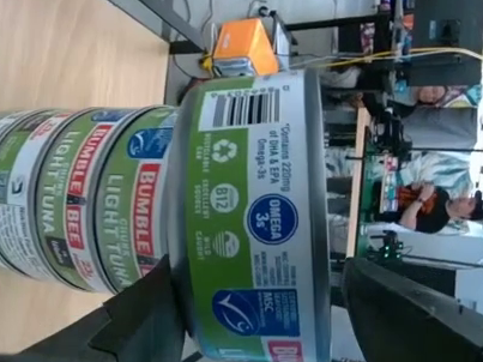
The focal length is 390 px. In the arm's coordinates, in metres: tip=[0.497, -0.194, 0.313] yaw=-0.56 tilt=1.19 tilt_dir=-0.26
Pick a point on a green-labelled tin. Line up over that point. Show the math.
Green-labelled tin: pixel (255, 217)
Spot straight below the gripper: (105, 255)
Error right in the image ≈ -0.022 m (measured parallel to the ground, though from here the point appears right of the landing spot)
Error up in the image ≈ 0.018 m
Image right, in the arm's axes = (cos(yaw), sin(yaw)) = (cos(-0.56), sin(-0.56)) = (0.847, -0.531)
Image up, in the arm's axes = (-sin(yaw), cos(yaw)) = (0.531, 0.847)
Move = error right × image right + error up × image up = -0.022 × (0.847, -0.531) + 0.018 × (0.531, 0.847) = (-0.009, 0.027) m
New position = tip + move = (0.497, -0.194) + (-0.009, 0.027) = (0.488, -0.167) m
Distance to move = √((-0.009)² + 0.027²) = 0.028 m
Lined up to begin with (within 0.02 m)? 0.028 ≥ 0.02, so no
